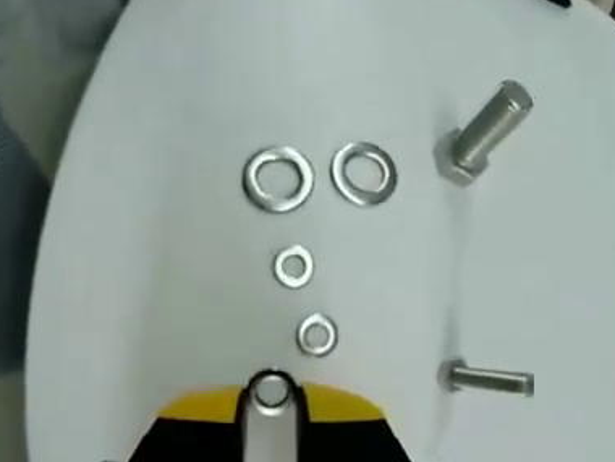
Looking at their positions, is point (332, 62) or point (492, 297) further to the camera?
point (332, 62)

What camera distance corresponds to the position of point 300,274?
15.6cm

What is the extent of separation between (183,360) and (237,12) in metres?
0.225

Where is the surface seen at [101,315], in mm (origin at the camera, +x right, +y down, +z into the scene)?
(-97, 41, 139)

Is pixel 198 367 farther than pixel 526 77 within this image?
No

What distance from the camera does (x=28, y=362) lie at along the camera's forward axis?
0.125 meters

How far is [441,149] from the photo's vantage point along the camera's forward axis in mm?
185

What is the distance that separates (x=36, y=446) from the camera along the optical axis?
4.37 inches

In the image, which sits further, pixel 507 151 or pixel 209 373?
pixel 507 151

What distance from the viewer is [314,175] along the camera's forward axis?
17.1 cm

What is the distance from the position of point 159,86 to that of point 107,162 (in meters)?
0.057

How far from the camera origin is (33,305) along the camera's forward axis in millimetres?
134

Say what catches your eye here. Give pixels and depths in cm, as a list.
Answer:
- small washer (269, 393): 13.8 cm

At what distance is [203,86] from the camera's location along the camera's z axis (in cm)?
18.2

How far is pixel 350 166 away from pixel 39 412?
211mm

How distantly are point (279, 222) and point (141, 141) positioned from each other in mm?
89

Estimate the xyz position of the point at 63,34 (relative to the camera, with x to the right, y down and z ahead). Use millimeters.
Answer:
(-176, -151, 178)

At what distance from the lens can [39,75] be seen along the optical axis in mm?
166
